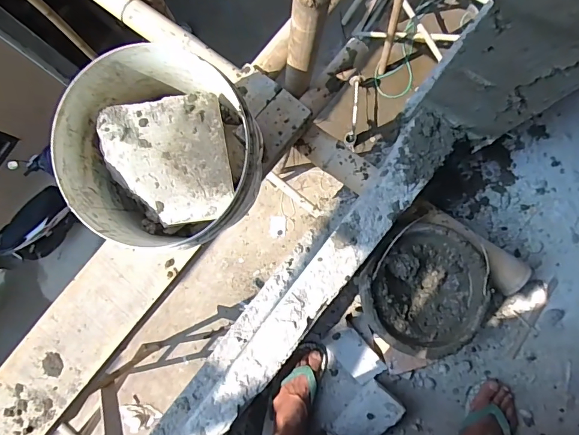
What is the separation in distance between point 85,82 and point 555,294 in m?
1.051

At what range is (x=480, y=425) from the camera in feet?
2.986

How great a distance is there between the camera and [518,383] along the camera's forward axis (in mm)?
965

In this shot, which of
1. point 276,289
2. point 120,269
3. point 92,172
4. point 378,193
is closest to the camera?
point 92,172

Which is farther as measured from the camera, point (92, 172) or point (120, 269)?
point (120, 269)

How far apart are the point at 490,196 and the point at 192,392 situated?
2.788 feet

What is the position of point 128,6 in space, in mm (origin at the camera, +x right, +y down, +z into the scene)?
(-410, -534, 995)

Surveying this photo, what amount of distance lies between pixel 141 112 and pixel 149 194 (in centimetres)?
13.1

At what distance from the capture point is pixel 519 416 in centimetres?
95.3

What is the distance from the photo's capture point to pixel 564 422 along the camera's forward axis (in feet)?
3.157

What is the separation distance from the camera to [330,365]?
974 mm

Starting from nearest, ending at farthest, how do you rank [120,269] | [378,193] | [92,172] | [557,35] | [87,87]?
[557,35]
[87,87]
[92,172]
[378,193]
[120,269]

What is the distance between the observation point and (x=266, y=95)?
33.67 inches

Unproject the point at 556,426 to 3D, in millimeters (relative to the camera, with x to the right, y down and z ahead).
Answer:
(587, 462, 961)

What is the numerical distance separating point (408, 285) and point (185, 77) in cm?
60.0

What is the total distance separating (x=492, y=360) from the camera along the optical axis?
3.184ft

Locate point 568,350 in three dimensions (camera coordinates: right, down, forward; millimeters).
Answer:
(617, 296, 968)

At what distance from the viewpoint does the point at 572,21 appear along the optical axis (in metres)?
0.423

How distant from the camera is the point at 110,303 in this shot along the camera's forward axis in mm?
869

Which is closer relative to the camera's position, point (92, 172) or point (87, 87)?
point (87, 87)

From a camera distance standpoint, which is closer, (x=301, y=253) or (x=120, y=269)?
(x=120, y=269)

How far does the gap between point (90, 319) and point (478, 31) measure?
2.910ft

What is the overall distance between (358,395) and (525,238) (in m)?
0.523
